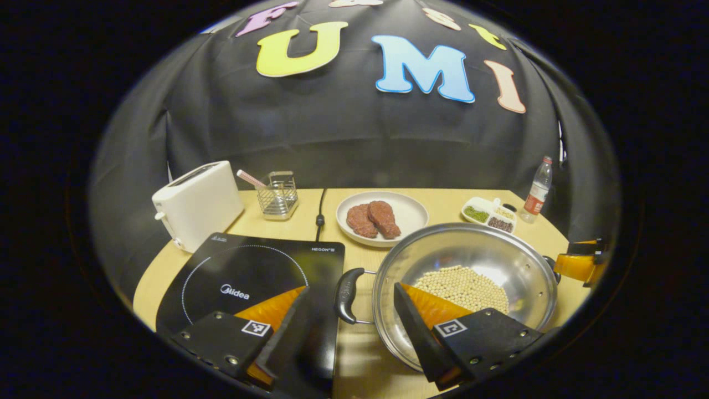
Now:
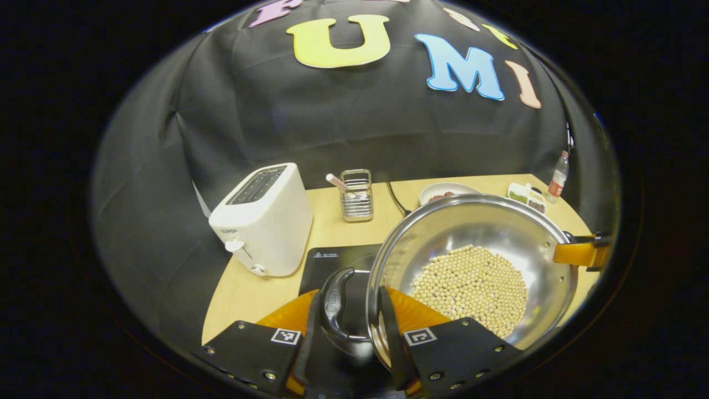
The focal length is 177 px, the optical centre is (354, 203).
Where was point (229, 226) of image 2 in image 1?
[157, 199]
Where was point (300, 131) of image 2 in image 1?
[252, 134]
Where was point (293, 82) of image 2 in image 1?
[250, 90]
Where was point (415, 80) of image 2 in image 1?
[366, 83]
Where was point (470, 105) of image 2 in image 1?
[429, 108]
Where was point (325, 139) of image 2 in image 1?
[272, 142]
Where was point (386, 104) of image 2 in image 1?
[330, 109]
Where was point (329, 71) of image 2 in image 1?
[281, 79]
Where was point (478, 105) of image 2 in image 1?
[439, 108]
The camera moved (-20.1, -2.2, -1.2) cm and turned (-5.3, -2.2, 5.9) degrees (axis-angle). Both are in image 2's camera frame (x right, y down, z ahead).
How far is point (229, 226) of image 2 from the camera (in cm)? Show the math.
Same point in image 1: (157, 199)
Lens distortion: too large to triangulate
Depth: about 21.8 cm
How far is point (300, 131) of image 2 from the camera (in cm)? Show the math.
Same point in image 1: (252, 134)
Lens distortion: too large to triangulate
Depth: about 51.6 cm
